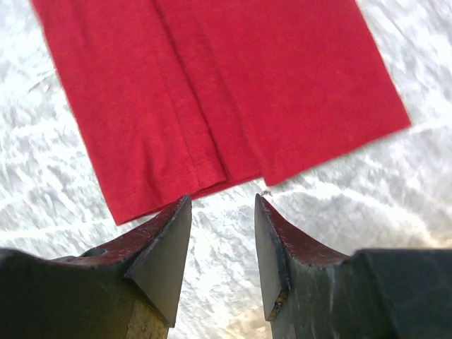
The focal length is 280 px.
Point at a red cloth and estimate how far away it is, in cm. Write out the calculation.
Location: (198, 98)
Edge pixels: (73, 112), (371, 37)
Apparent size = sqrt((371 - 73)**2 + (112 - 37)**2) = 307 px
True size ~ 27.0 cm
Distance = focal length * true size / apparent size = 280 * 27.0 / 307 = 24.6 cm
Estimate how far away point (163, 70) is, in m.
0.243
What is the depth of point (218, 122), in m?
0.242
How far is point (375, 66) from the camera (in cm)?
21.6
